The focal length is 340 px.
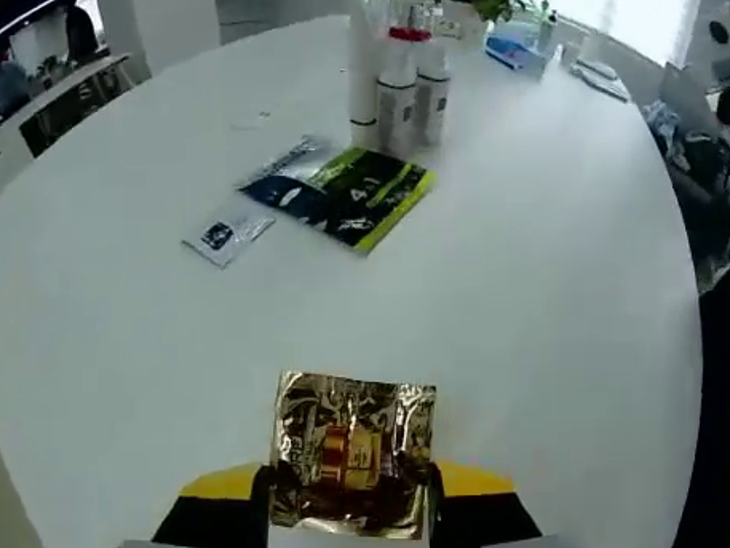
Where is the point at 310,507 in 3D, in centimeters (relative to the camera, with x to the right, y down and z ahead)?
(-1.9, 8.4, 10.1)

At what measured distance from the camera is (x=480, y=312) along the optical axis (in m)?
0.23

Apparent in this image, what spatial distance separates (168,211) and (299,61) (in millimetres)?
475

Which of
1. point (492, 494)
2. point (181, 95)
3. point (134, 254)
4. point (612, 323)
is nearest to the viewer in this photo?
point (492, 494)

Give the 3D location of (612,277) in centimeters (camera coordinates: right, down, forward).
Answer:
(23.0, -0.5, 25.2)

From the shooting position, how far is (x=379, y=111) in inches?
11.67

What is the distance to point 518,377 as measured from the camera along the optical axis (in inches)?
7.68

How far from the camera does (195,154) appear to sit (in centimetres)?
35.4

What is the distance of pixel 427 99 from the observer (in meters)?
0.31

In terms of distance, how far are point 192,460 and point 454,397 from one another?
163mm

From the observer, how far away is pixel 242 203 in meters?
0.29

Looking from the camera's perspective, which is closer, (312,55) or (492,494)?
(492,494)

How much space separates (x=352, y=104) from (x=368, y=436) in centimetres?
30.2

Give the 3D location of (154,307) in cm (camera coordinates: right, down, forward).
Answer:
(-16.1, 2.2, 22.2)

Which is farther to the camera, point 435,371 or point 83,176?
point 83,176

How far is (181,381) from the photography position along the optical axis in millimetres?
188

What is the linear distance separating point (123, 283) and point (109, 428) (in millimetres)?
127

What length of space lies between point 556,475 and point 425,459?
0.12 m

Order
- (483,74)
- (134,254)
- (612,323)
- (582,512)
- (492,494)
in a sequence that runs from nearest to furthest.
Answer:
(492,494) → (582,512) → (612,323) → (134,254) → (483,74)

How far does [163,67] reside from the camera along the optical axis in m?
1.80

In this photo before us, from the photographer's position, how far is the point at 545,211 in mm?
298

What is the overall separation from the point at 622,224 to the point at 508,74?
48.1cm

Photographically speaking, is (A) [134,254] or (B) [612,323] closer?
(B) [612,323]
